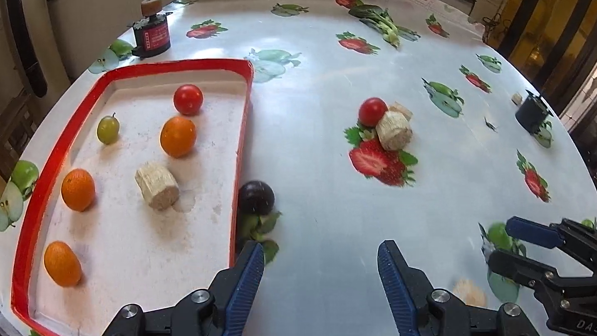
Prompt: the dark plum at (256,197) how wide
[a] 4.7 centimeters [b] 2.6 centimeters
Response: b

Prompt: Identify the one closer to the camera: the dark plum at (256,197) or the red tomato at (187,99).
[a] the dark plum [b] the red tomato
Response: a

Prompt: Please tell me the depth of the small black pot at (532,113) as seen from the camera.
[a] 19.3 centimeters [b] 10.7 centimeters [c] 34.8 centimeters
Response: c

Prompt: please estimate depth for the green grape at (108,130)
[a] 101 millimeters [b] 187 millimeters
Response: b

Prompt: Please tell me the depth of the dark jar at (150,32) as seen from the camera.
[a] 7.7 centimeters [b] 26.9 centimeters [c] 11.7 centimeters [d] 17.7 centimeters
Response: b

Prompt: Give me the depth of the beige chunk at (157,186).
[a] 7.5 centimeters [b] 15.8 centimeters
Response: b

